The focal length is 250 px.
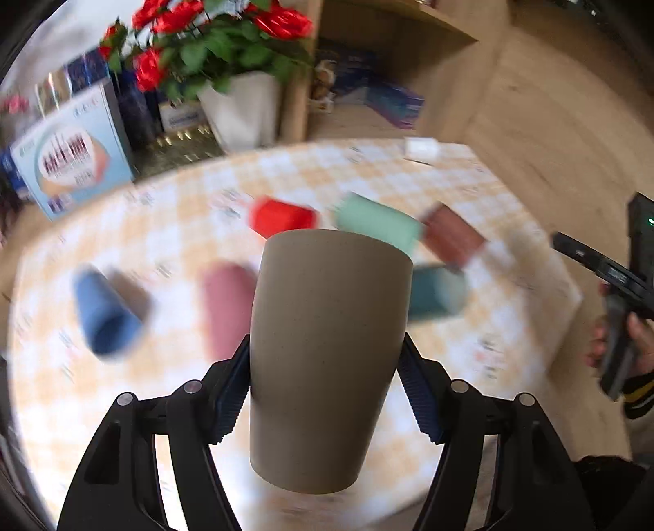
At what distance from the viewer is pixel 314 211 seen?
11.44 inches

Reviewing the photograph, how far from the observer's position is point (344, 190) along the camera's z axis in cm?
39.6

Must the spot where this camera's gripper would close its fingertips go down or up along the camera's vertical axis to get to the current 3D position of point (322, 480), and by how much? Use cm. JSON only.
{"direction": "down", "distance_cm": 4.7}

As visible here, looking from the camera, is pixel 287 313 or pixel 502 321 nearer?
pixel 287 313

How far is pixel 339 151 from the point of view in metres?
0.46

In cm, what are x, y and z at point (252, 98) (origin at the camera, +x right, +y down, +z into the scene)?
(-12.0, -28.5, 33.2)

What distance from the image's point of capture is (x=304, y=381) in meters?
0.08

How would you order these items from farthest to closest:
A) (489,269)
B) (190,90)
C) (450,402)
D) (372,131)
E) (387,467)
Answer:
(372,131), (489,269), (190,90), (387,467), (450,402)

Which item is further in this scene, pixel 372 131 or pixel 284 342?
pixel 372 131

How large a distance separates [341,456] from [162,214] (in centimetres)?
38.7

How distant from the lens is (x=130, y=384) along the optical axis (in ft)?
0.64

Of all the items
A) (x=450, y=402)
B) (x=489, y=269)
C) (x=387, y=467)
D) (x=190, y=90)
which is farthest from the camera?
(x=489, y=269)

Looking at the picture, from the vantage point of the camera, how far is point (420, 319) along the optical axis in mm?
254

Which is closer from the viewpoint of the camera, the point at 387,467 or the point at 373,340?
the point at 373,340

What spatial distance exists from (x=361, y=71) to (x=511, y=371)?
2.733ft

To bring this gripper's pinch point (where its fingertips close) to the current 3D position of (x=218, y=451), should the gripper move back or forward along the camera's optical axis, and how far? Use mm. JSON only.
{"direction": "forward", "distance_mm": 51}

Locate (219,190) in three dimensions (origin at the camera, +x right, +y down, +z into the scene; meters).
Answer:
(-0.168, -0.129, 0.360)

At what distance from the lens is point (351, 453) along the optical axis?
0.257 feet

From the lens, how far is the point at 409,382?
90 mm

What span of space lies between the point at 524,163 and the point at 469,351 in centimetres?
55.0

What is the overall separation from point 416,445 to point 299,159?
47.1 cm

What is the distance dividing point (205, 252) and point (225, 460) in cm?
24.6

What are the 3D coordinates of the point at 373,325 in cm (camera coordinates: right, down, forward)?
(1.6, 1.8, 8.2)

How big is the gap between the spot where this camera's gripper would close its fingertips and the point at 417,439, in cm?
19.4

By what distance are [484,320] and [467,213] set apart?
227mm

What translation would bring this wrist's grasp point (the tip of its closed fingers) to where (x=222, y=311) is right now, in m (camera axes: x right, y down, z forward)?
(-0.087, -0.001, 0.070)

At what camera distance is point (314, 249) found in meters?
0.08
